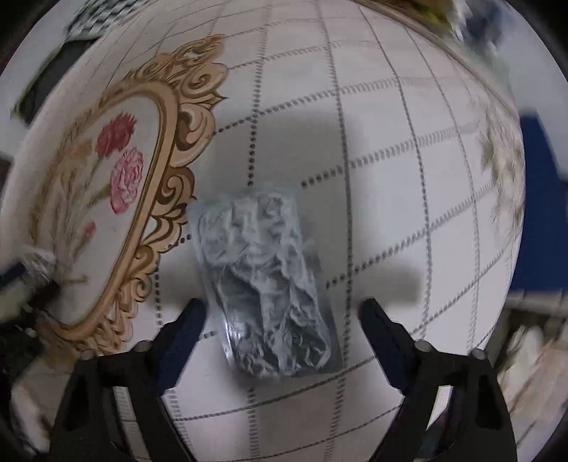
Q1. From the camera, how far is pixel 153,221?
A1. 0.122 m.

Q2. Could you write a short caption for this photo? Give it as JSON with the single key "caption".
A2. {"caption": "A shiny silver packet on a checked cloth with a floral border, in front of two dark gripper fingers"}

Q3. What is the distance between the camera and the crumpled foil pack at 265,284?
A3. 0.120 m.

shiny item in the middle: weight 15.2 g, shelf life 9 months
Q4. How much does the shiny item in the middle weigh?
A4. It weighs 15.2 g.

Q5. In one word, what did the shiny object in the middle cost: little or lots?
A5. Unknown

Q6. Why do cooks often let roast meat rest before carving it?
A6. Resting helps the meat keep more of its juices when it is cut.

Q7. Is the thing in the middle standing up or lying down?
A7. It is lying down on the cloth.

